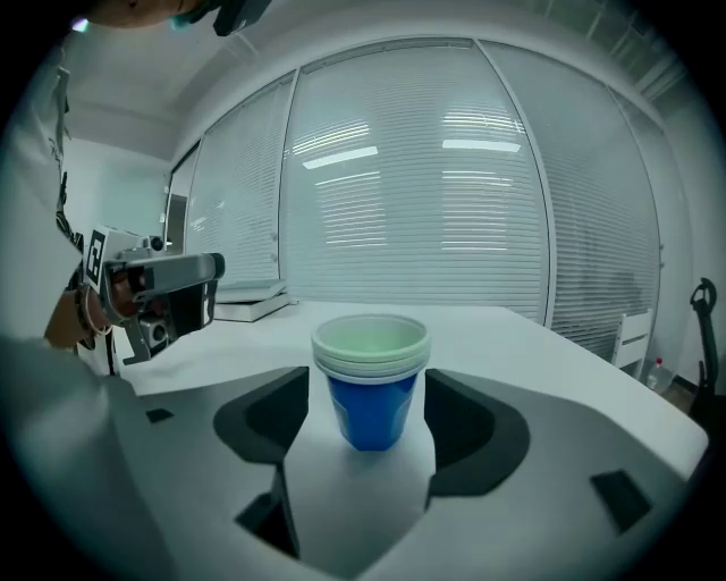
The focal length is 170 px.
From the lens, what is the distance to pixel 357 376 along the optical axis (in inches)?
3.22

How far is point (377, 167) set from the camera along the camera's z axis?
1.885 feet

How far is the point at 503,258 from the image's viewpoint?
0.49m

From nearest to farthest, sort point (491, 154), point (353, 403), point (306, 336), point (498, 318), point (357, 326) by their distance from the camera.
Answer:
point (353, 403) → point (357, 326) → point (306, 336) → point (498, 318) → point (491, 154)

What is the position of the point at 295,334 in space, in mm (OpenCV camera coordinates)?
(-143, 103, 332)

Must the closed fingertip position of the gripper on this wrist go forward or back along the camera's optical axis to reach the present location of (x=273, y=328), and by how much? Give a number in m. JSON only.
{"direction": "forward", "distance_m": 0.253}

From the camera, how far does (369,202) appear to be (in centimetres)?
59.8

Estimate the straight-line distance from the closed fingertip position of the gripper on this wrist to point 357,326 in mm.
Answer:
31

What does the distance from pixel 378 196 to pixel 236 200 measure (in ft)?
2.73

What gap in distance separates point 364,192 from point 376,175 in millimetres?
79

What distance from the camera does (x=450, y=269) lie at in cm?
54.3

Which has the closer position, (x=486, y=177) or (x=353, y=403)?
(x=353, y=403)

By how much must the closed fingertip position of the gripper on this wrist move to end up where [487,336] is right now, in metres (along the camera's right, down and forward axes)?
(0.241, 0.047, 0.173)

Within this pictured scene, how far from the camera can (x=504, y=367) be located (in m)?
0.18

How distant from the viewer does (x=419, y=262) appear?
1.873 feet

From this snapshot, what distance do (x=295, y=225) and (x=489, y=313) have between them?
2.584 feet

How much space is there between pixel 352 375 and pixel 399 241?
55.2cm

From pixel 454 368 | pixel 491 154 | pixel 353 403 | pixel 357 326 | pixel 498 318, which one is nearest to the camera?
pixel 353 403

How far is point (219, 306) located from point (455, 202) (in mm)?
801

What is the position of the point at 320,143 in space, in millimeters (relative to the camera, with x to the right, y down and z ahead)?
(-198, -630, 626)

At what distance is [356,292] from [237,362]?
18.40 inches

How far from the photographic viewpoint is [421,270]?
1.872 ft

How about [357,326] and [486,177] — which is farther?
[486,177]

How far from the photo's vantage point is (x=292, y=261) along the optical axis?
71.2 cm

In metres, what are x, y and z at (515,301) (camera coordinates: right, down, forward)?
(0.528, 0.059, 0.485)

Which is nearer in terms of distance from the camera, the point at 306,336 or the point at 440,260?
the point at 306,336

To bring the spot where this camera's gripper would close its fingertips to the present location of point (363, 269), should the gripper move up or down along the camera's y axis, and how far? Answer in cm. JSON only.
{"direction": "up", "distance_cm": 10.8}
